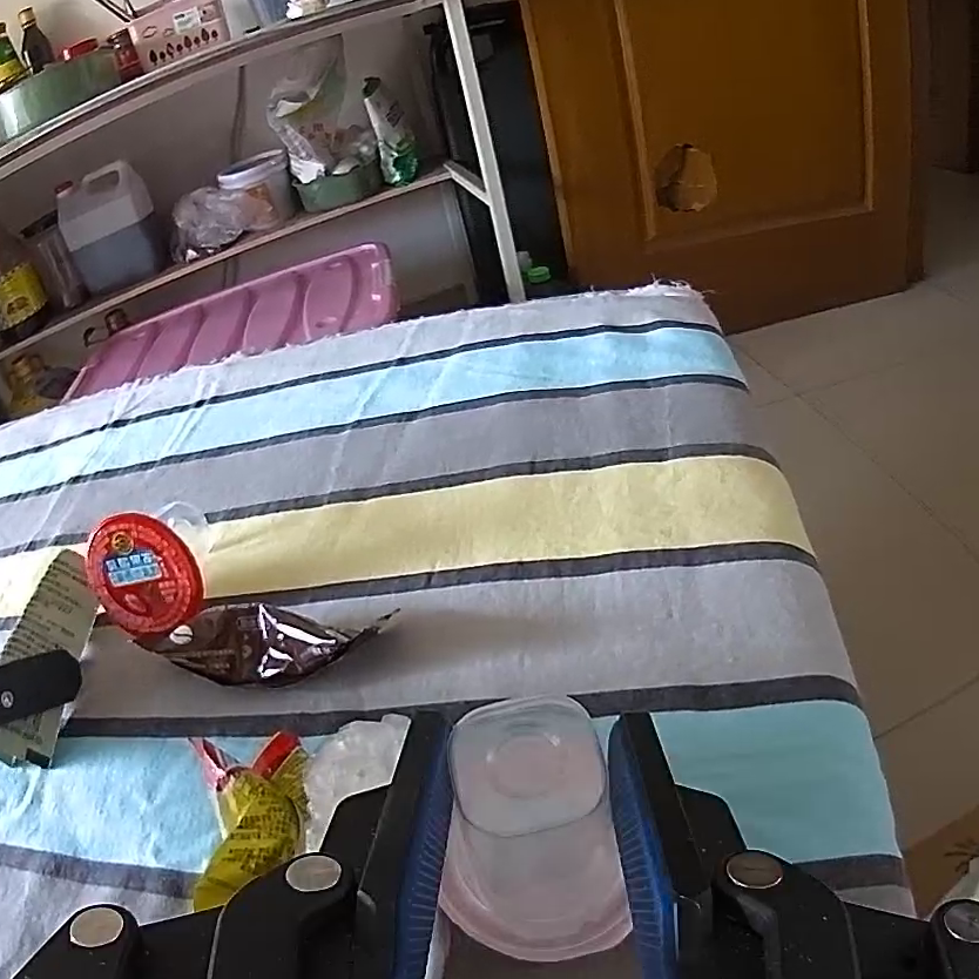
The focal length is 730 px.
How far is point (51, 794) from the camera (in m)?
0.189
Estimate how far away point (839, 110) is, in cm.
103.5
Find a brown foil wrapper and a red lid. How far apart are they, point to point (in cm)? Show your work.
Brown foil wrapper: at (233, 645), depth: about 20.9 cm
Red lid: at (141, 569), depth: about 22.1 cm
Difference in the image plane: about 4.6 cm
Depth difference = 22.1 - 20.9 = 1.2 cm
Distance = sqrt(difference in the image plane^2 + depth difference^2) = sqrt(4.6^2 + 1.2^2) = 4.8 cm
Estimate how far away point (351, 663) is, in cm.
20.8
